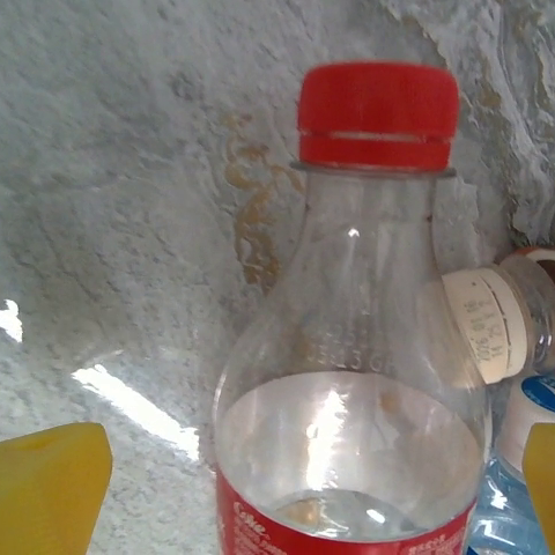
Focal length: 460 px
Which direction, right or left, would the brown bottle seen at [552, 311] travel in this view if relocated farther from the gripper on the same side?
right
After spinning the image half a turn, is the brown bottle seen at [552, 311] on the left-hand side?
yes
